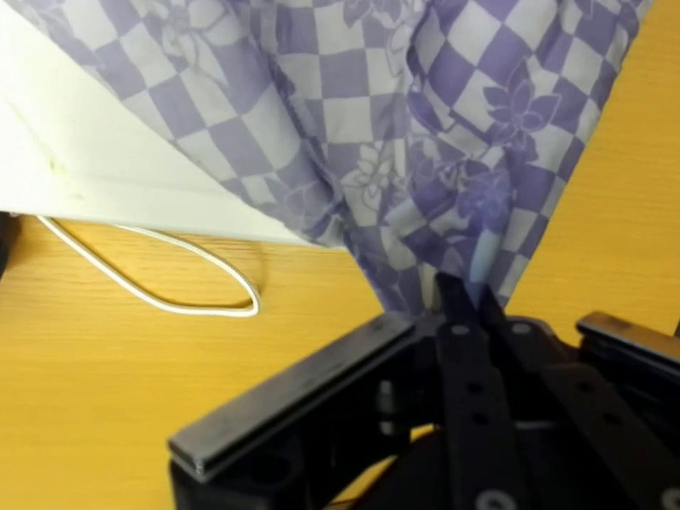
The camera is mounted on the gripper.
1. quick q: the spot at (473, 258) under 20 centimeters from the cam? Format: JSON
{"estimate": true}
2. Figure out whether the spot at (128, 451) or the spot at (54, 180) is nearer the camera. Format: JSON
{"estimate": "spot at (54, 180)"}
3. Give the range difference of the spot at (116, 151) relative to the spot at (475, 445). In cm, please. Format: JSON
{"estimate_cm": 15}
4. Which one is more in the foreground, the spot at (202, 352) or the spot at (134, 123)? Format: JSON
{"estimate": "spot at (134, 123)"}
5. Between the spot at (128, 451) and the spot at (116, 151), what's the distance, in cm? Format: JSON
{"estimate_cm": 39}
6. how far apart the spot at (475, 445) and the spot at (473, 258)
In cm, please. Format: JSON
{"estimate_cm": 9}
